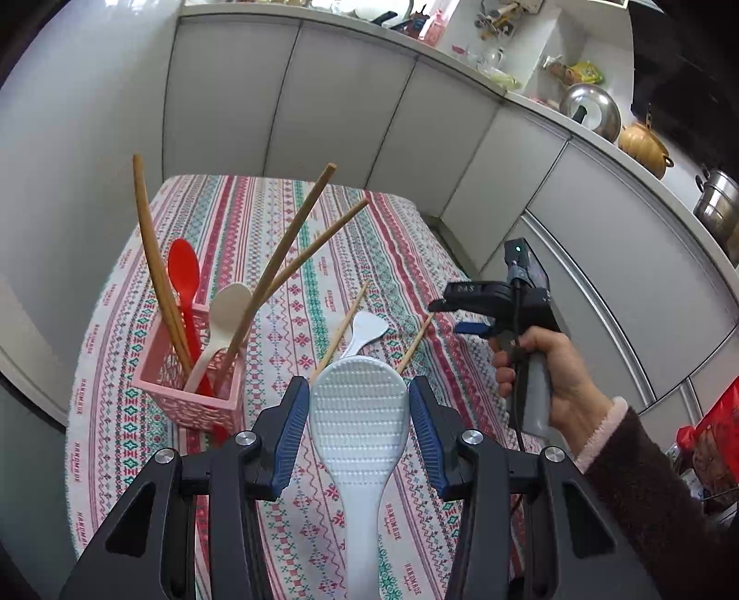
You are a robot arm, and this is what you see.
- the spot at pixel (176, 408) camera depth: 170 millimetres
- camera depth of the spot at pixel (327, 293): 389 millimetres
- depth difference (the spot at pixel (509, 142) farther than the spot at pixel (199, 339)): 616 millimetres
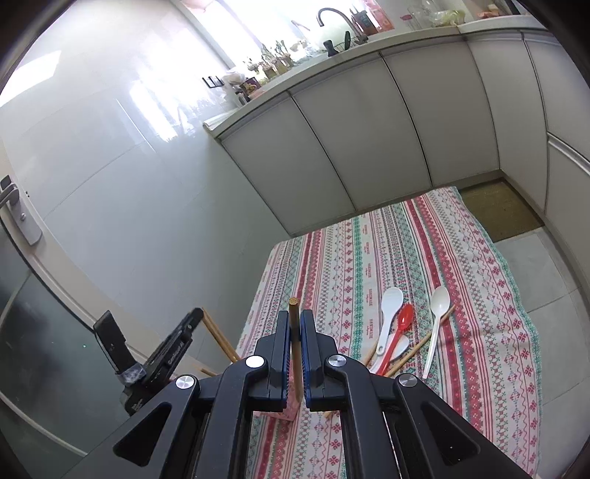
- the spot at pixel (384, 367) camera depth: 305 millimetres
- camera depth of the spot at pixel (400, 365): 295 millimetres
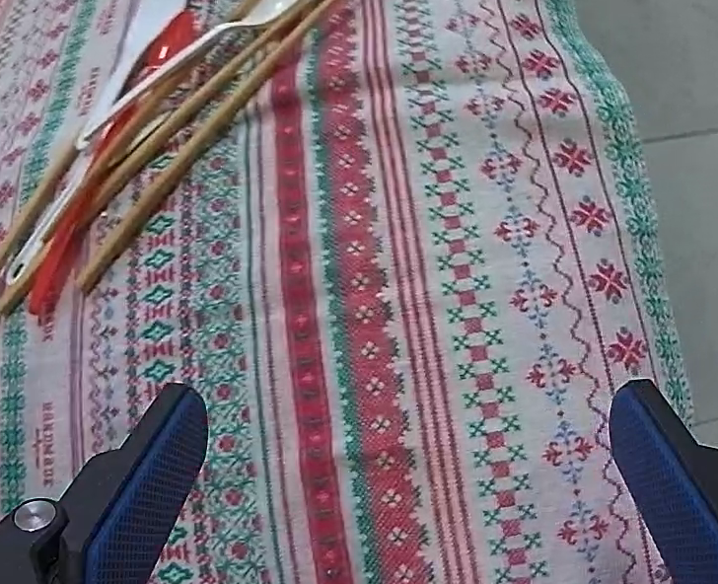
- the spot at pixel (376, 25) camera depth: 297 millimetres
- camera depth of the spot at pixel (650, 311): 224 millimetres
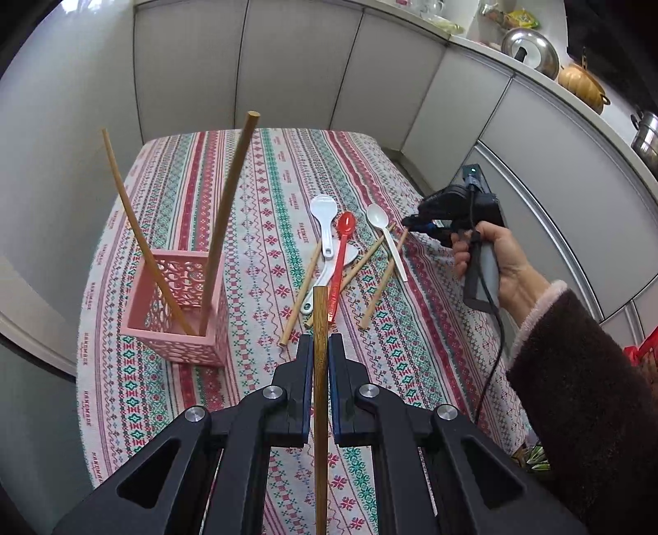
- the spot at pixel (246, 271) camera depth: 302 millimetres
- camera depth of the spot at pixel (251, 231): 345 millimetres
